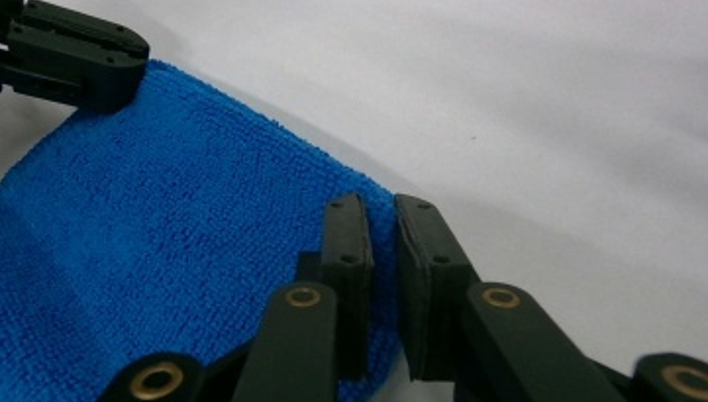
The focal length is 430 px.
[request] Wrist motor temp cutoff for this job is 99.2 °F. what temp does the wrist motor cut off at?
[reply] 99.2 °F
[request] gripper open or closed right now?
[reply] It's slightly open, with a narrow gap between the fingers.
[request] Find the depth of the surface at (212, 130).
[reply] 0.129 m
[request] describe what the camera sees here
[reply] A black two-finger gripper is at the edge of a blue towel on a white surface, with another black gripper-like part at the upper left.
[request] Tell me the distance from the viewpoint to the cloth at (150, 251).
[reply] 0.112 m
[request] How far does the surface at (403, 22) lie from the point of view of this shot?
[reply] 0.146 m
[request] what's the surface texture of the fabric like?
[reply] It has a fuzzy, looped texture like terry or microfiber.
